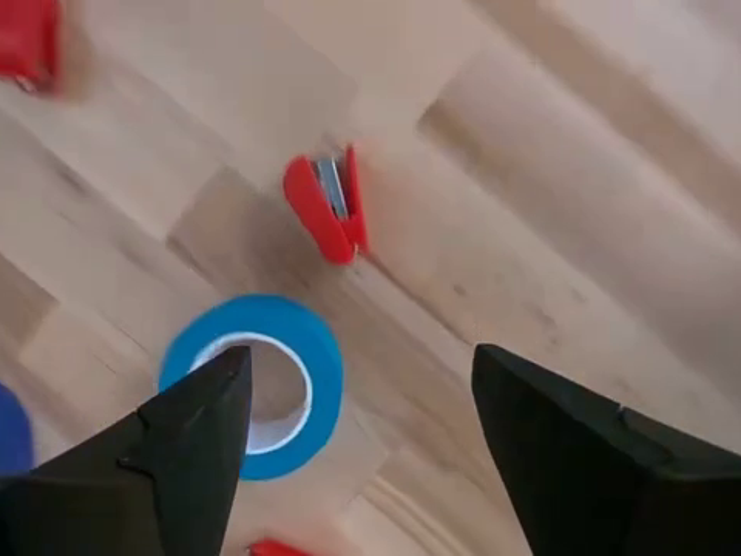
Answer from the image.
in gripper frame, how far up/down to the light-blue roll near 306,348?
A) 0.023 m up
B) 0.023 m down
B)
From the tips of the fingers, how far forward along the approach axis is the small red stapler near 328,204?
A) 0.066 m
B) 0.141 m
A)
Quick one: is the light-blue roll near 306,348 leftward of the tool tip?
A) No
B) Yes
B)
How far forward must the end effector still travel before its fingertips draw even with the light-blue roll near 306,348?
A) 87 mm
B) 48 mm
B)
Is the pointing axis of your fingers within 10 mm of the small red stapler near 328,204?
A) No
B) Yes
A)
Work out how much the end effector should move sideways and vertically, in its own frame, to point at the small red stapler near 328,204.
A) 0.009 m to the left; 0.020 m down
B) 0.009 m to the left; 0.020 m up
B)
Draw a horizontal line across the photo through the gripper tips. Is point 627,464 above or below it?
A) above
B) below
B)
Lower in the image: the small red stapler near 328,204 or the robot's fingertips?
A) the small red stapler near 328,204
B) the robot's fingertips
B)
